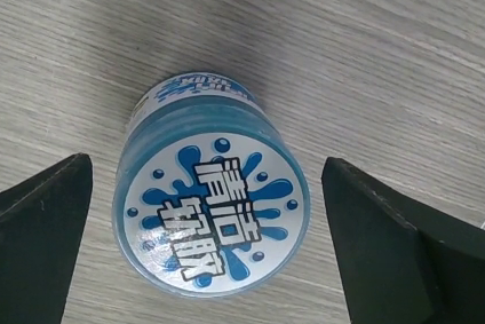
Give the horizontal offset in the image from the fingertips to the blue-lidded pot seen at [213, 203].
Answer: right 0.1 inches
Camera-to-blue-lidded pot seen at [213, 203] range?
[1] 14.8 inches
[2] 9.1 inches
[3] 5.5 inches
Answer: 3
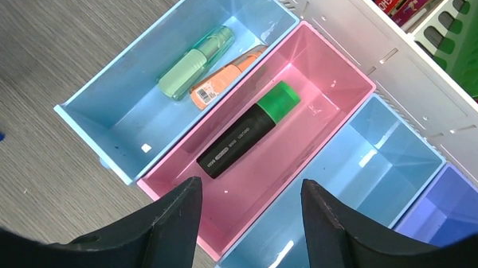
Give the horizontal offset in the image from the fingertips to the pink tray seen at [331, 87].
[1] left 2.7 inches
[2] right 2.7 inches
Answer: 2
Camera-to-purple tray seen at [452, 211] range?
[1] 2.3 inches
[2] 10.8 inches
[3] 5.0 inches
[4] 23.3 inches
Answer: 2
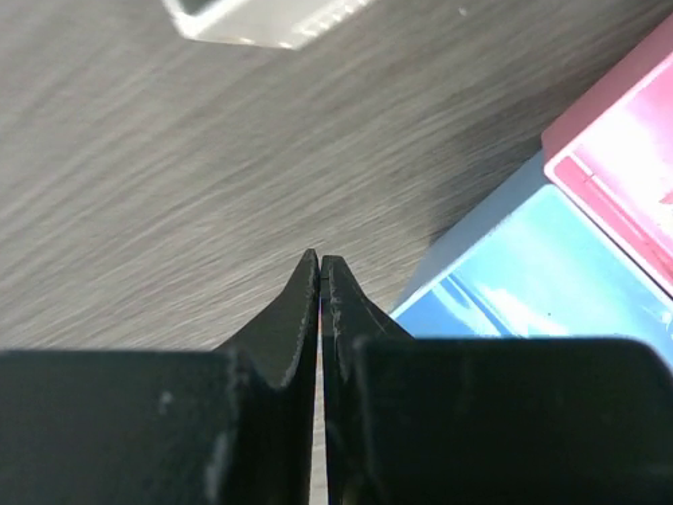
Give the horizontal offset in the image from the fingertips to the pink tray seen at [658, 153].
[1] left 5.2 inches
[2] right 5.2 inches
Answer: 2
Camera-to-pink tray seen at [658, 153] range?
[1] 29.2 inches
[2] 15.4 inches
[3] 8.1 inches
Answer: 3
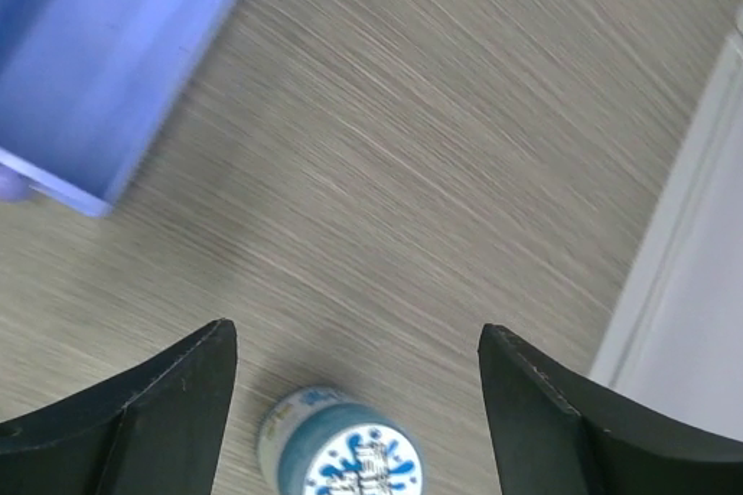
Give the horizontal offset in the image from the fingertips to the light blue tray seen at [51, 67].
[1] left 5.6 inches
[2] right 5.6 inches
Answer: 1
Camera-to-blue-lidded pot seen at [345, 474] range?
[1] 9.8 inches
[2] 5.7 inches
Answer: 1
